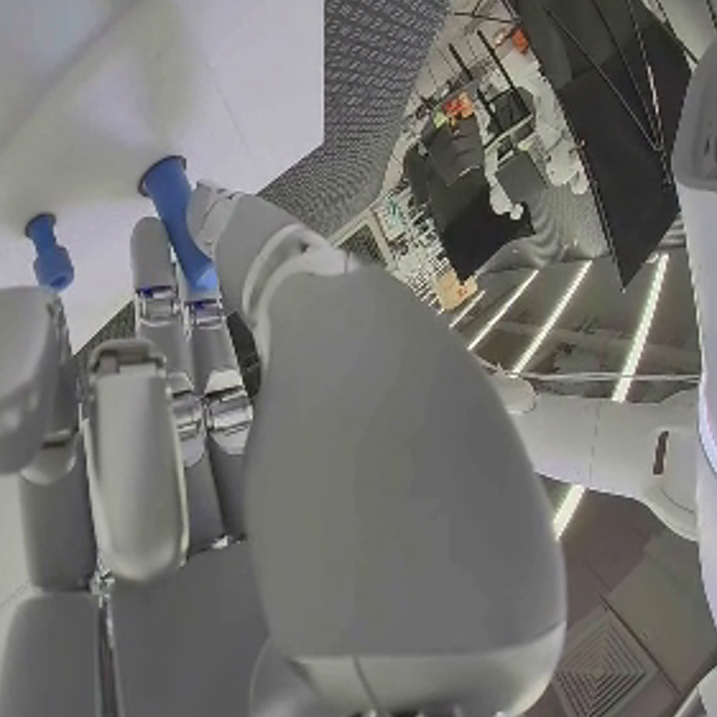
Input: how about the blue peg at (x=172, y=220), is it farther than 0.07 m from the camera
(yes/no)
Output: yes
